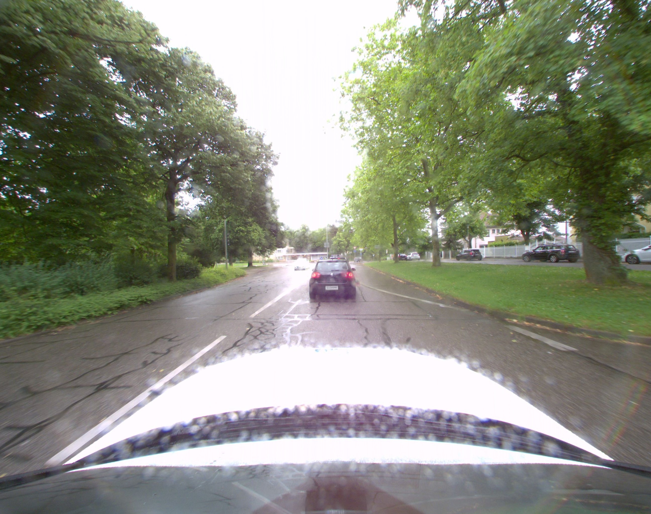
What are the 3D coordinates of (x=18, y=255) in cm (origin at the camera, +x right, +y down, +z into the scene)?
(-1798, 1, 1405)

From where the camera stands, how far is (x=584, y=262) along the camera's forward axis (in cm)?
770

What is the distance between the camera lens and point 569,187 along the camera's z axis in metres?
7.87

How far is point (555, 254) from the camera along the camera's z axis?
20.4 m

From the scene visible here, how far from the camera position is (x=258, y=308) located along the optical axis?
293 inches

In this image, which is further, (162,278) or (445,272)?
(445,272)

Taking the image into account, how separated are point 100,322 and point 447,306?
10.2 metres

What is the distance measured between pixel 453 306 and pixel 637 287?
4.80m

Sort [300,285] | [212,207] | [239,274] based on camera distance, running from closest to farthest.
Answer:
[300,285] < [212,207] < [239,274]

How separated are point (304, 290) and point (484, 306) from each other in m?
7.31

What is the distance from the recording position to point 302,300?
8683 mm

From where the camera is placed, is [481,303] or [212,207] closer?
[481,303]

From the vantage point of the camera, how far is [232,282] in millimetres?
17935

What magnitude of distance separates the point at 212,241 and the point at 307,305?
30.7 m

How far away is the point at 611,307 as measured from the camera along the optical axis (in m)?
5.48

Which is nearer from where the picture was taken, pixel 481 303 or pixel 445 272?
pixel 481 303

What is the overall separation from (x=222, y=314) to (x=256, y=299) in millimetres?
2354

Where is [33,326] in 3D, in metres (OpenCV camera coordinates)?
(-7.12, 1.69, 5.85)

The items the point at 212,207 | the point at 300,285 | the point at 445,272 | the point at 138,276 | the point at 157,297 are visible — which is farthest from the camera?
the point at 212,207

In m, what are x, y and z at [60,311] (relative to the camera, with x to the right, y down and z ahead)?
(-6.99, 1.44, 6.32)

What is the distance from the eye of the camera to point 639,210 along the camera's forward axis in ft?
72.1

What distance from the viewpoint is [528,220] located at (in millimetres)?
30046

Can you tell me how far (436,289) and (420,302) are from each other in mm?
2470
